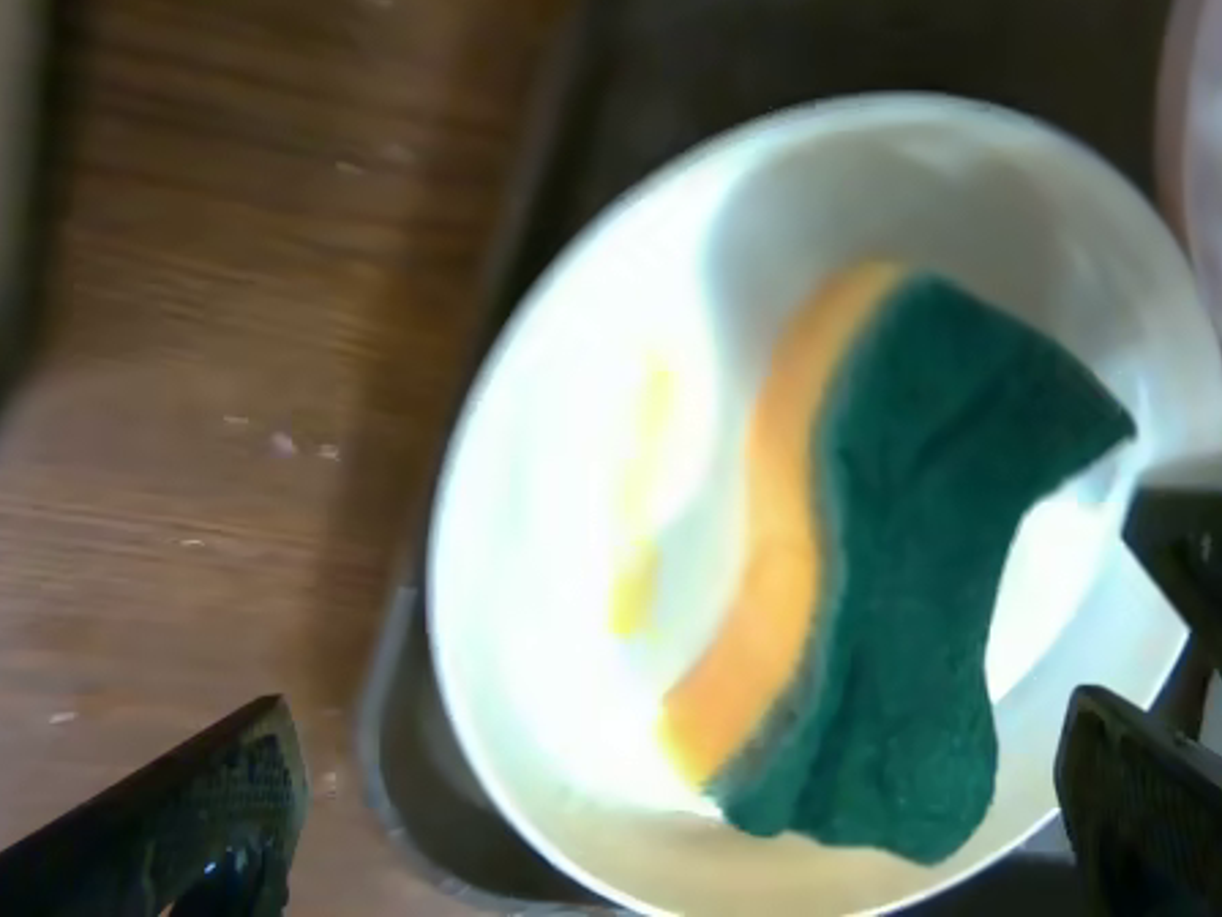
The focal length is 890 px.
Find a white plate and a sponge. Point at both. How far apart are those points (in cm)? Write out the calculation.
White plate: at (931, 181), depth ≈ 19.5 cm
Sponge: at (931, 416), depth ≈ 16.9 cm
Offset across the image ≈ 5.2 cm
Depth offset = 19.5 - 16.9 = 2.6 cm
Distance = √(offset across the image² + depth offset²) = √(5.2² + 2.6²) = 5.8 cm
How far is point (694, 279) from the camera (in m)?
0.18
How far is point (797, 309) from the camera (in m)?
0.19
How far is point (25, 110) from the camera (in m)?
0.14
